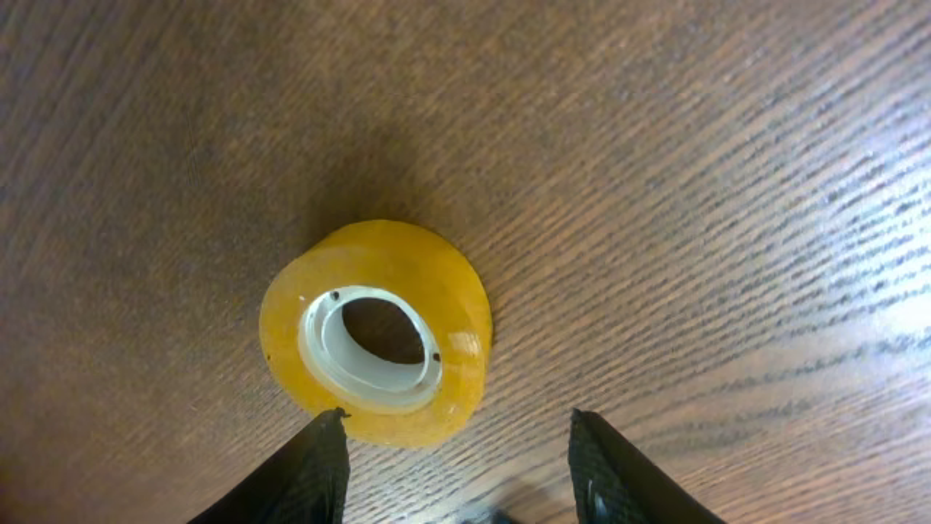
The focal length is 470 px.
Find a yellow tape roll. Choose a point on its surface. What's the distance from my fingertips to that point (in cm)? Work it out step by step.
Where the fingertips would meet: at (460, 433), depth ≈ 9.5 cm
Yellow tape roll: at (383, 259), depth ≈ 10.3 cm
Forward = object depth − fingertip depth = 10.3 − 9.5 = 0.8 cm
Right of the fingertips ≈ -1.7 cm
Down from the fingertips ≈ -3.5 cm
Total distance = √(forward² + right² + down²) = √(0.8² + (-1.7)² + (-3.5)²) = 4.0 cm
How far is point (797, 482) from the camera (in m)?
0.124
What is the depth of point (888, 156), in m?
0.094
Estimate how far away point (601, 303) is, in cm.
11.7
